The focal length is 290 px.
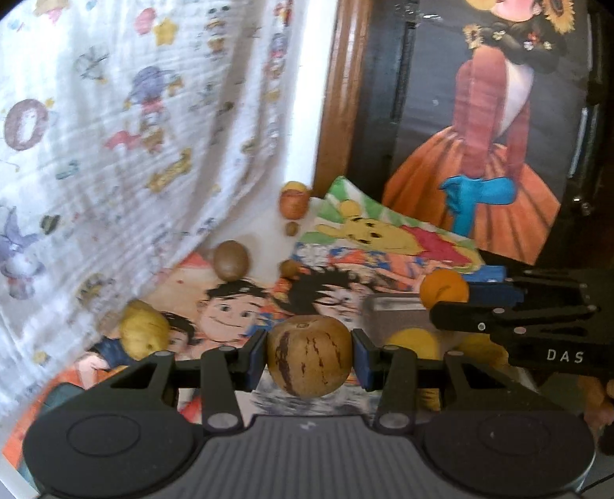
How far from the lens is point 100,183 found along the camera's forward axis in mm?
191

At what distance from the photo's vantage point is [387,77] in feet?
2.33

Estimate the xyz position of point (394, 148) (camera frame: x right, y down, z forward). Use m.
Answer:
(0.256, -0.301, 0.799)

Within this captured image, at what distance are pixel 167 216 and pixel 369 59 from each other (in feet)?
2.41

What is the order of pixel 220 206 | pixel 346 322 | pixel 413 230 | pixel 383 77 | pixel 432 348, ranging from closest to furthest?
pixel 432 348 < pixel 346 322 < pixel 220 206 < pixel 413 230 < pixel 383 77

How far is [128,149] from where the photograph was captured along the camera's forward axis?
0.21 m

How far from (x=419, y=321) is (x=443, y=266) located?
133mm

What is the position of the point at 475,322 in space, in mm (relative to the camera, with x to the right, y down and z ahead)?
(94, 39, 140)

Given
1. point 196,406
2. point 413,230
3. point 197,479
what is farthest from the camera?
point 413,230

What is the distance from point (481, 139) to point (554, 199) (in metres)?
0.33

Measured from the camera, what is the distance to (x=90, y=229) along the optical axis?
0.19 metres

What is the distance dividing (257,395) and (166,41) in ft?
1.12

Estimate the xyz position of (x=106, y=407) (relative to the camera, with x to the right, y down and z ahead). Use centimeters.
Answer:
(-5.1, 3.9, 5.2)

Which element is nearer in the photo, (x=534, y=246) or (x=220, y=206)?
(x=220, y=206)

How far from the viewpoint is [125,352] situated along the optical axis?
0.25 meters

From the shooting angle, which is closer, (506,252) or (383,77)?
(383,77)

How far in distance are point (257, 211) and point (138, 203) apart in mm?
352

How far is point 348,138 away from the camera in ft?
2.04

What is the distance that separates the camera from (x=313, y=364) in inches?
4.51

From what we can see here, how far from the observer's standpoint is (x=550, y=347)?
92 millimetres

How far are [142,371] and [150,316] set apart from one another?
7.77 inches

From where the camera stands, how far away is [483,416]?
5.1cm
